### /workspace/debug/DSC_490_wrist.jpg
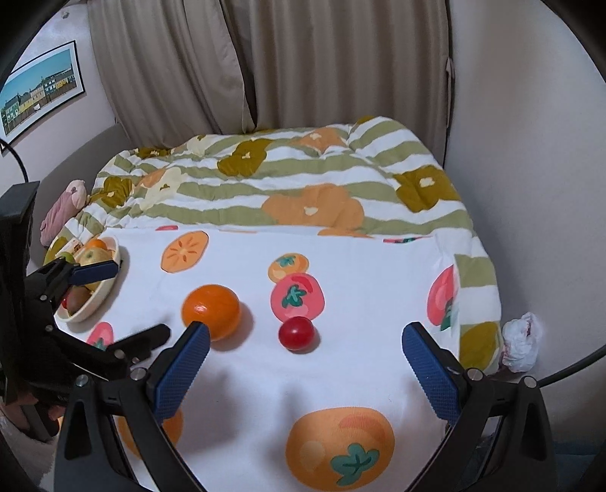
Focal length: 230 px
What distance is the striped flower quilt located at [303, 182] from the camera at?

About 69.9 centimeters.

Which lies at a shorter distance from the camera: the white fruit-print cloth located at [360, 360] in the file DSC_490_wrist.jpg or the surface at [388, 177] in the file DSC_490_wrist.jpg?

The white fruit-print cloth located at [360, 360] in the file DSC_490_wrist.jpg, I think.

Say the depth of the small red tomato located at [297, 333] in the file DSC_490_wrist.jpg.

I'd say 19.5 centimeters.

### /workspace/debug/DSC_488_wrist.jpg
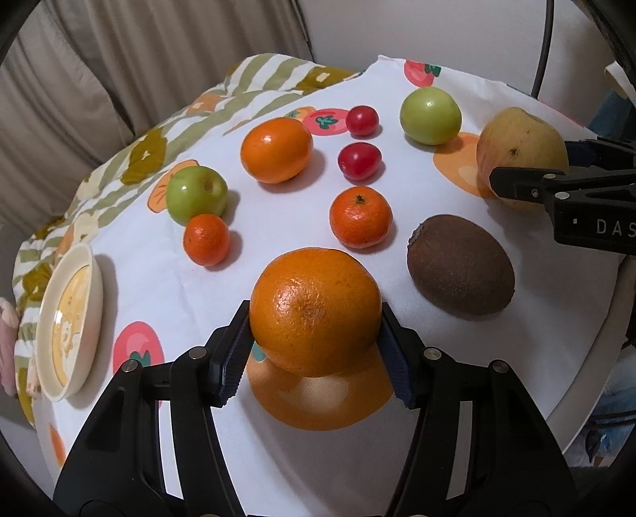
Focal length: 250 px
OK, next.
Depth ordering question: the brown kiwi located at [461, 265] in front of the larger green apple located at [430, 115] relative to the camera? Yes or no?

Yes

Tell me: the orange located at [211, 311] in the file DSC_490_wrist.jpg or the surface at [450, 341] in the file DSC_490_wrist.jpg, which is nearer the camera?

The surface at [450, 341] in the file DSC_490_wrist.jpg sits closer.

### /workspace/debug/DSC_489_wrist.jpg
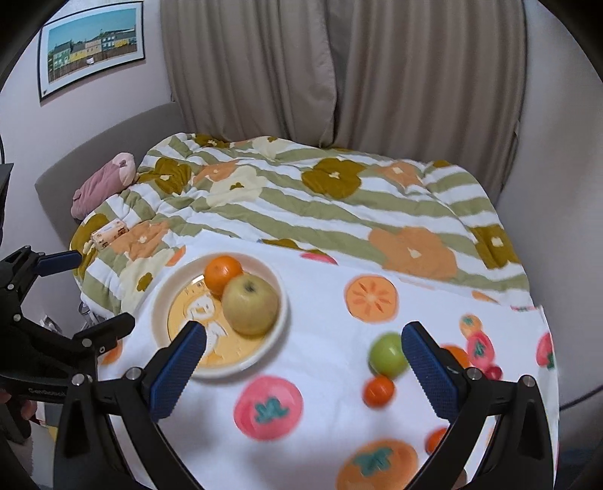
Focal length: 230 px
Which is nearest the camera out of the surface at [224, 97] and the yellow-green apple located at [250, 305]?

Looks like the yellow-green apple located at [250, 305].

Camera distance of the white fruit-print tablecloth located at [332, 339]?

Somewhere near 28.2 centimeters.

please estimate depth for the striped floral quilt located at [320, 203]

Depth: 80.3 centimeters.

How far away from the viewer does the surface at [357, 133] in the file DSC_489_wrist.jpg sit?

Looks like 111.4 centimeters.

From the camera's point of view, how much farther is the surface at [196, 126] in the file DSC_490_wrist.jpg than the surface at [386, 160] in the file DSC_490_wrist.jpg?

Looks like 36.7 centimeters.

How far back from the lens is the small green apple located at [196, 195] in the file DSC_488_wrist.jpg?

Roughly 16.5 centimeters from the viewpoint.

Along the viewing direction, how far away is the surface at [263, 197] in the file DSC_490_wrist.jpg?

Around 69.0 centimeters.

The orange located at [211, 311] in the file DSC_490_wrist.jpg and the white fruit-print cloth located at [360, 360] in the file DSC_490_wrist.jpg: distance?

approx 14.2 centimeters

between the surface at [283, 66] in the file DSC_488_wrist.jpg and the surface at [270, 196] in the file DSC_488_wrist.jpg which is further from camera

I think the surface at [283, 66] in the file DSC_488_wrist.jpg.

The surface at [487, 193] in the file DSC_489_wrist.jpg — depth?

Maybe 99.6 centimeters.

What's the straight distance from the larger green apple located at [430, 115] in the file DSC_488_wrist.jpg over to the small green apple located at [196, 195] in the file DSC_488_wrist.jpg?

~19.1 centimeters

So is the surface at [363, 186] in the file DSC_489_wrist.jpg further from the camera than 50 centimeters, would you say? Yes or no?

Yes

